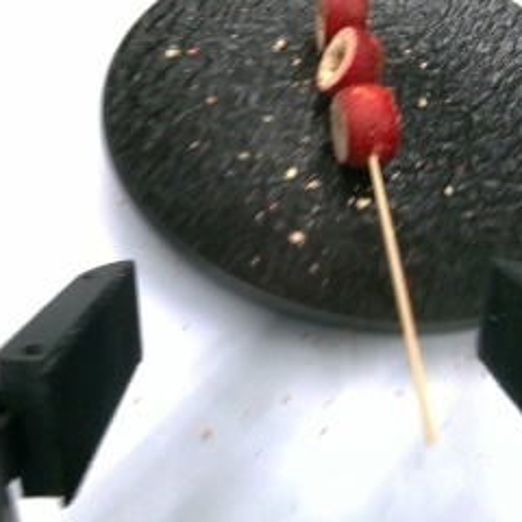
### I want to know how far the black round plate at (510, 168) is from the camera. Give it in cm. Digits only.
18.8

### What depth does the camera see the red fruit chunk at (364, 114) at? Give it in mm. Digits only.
171

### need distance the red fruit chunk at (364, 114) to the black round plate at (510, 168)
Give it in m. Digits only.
0.067

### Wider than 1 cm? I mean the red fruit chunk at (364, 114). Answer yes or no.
yes

